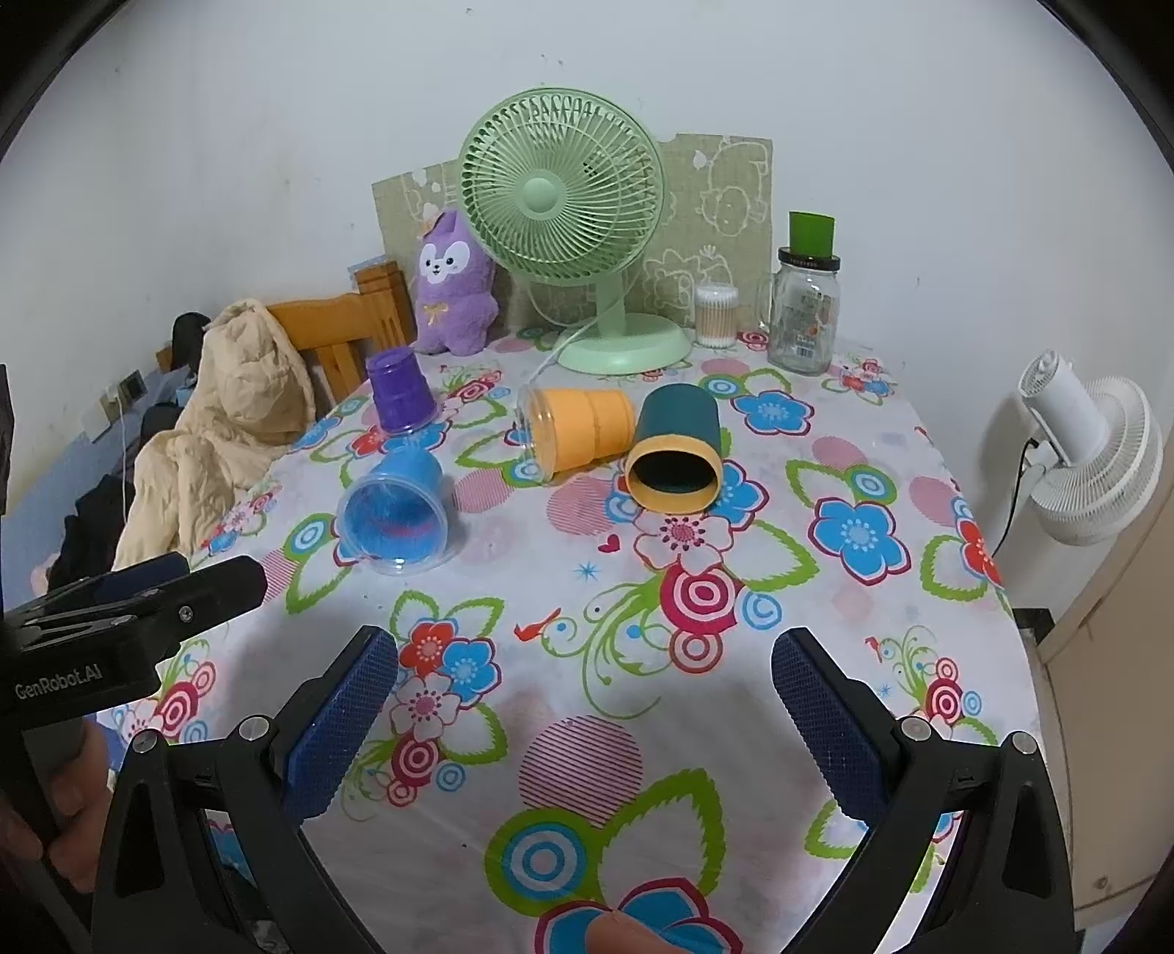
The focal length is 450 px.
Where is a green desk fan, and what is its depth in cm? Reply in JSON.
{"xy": [564, 202], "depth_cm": 34.8}
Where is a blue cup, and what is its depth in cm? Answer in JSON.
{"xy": [397, 509], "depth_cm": 33.9}
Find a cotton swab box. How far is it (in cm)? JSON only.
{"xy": [716, 316], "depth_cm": 51.7}
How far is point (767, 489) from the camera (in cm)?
32.6
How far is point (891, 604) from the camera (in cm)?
23.2
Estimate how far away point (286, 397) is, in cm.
70.9
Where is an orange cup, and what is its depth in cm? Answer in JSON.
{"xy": [579, 430], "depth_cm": 32.9}
